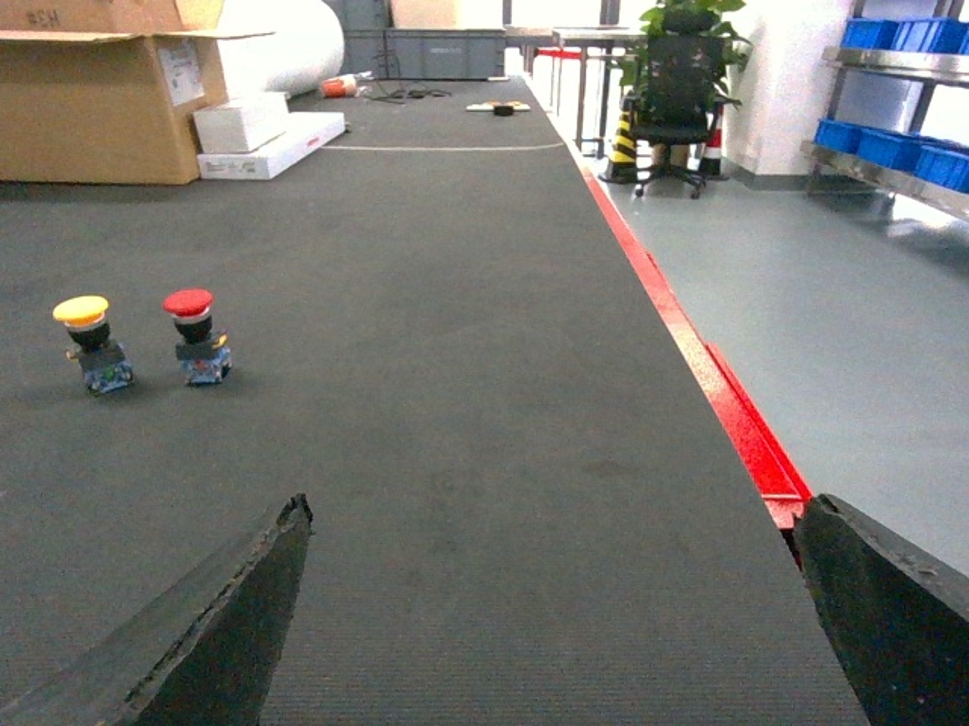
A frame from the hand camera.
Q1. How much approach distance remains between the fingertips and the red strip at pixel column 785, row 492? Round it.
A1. Ignoring sideways offset, the red strip at pixel column 785, row 492 is ahead of the fingertips along the approach axis by 26 centimetres.

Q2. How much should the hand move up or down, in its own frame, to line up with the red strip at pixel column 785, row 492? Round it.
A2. The gripper's vertical error to the red strip at pixel column 785, row 492, expressed in its own frame, is 22 centimetres down.

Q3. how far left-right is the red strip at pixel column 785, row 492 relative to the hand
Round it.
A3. In the left-right direction, the red strip at pixel column 785, row 492 is displaced from the claw by 19 centimetres right.

